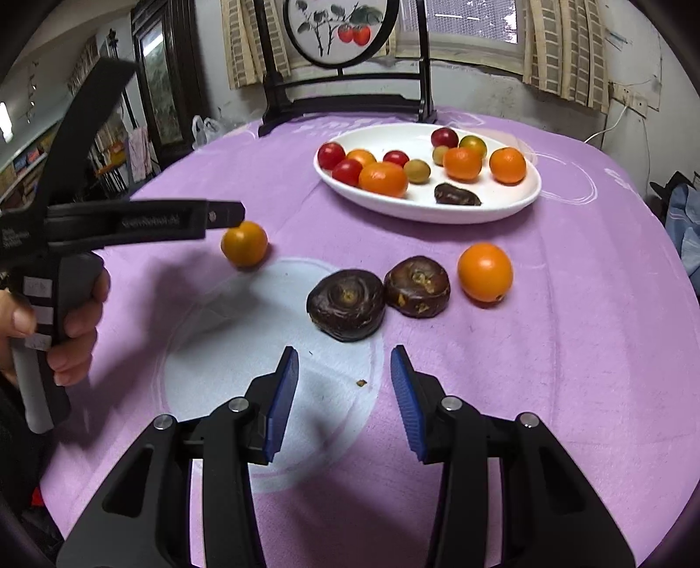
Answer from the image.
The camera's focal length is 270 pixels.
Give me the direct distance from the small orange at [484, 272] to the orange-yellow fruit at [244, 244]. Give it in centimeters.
About 17.2 cm

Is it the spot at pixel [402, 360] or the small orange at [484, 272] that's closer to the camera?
The spot at pixel [402, 360]

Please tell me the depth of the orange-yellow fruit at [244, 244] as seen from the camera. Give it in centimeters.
About 19.6 cm

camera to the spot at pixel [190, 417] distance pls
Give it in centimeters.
About 13.0 cm

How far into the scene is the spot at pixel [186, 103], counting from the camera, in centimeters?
About 105.4 cm

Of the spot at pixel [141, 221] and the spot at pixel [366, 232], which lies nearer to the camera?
The spot at pixel [141, 221]

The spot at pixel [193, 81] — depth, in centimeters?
About 100.8 cm

